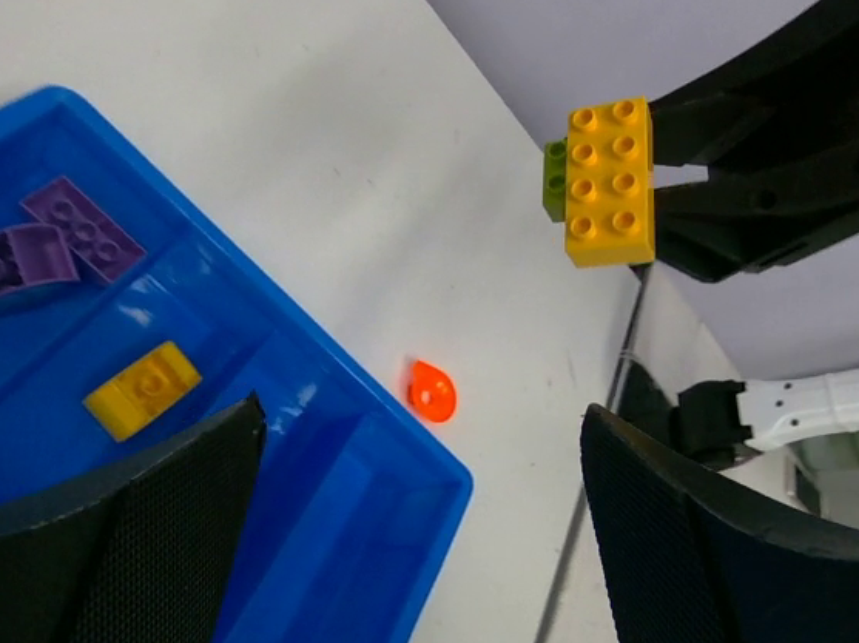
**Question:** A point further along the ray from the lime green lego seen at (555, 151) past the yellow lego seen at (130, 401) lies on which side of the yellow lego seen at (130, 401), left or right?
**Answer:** left

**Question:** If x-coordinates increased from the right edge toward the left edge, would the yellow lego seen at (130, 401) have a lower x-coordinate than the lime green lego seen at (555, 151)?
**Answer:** no

